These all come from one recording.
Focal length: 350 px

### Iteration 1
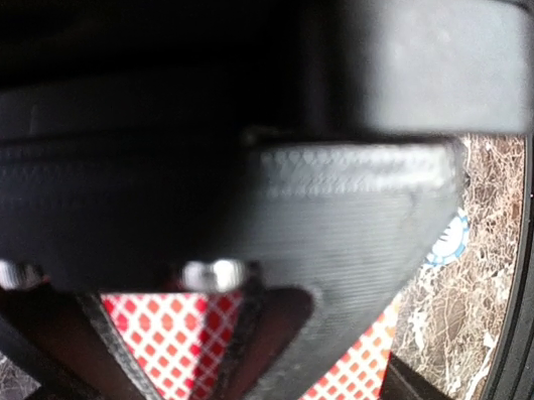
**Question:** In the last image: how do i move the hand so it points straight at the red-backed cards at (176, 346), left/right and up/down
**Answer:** 0.012 m to the left and 0.030 m up should do it.


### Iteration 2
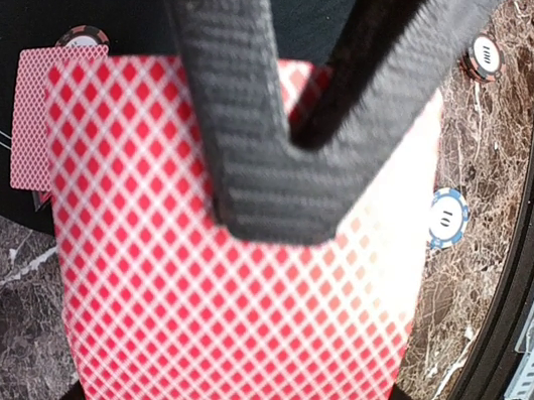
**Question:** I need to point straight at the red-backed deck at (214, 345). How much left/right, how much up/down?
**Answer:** Move 0.004 m to the left and 0.039 m up to align with the red-backed deck at (214, 345).


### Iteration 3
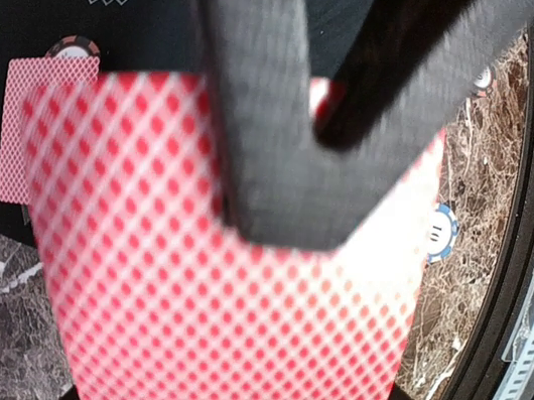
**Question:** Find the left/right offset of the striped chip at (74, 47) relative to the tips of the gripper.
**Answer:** 0.092 m to the left.

